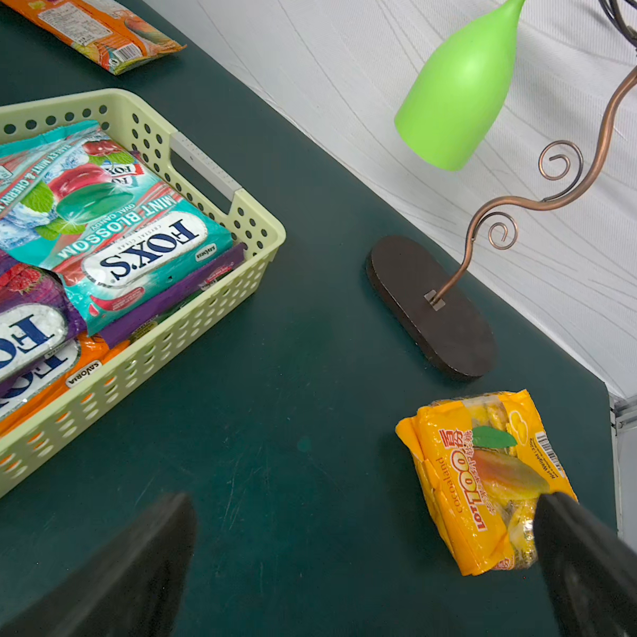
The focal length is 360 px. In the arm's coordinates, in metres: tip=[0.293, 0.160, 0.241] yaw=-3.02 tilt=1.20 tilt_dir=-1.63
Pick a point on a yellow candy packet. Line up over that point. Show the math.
Yellow candy packet: at (487, 463)
Where the gripper would land: (221, 583)
Error right in the picture ~ 0.222 m
Error up in the picture ~ 0.097 m
Picture right, in the arm's axes = (cos(yaw), sin(yaw)) = (cos(-3.02), sin(-3.02)) = (-0.993, -0.121)
Picture up, in the arm's axes = (-sin(yaw), cos(yaw)) = (0.121, -0.993)
Move = error right * picture right + error up * picture up = 0.222 * (-0.993, -0.121) + 0.097 * (0.121, -0.993) = (-0.209, -0.123) m
Goal = tip + move = (0.293, 0.160) + (-0.209, -0.123) = (0.084, 0.037) m
Length of the move = sqrt((-0.209)**2 + (-0.123)**2) = 0.243 m
Lined up to begin with (within 0.02 m)? 0.243 >= 0.02, so no
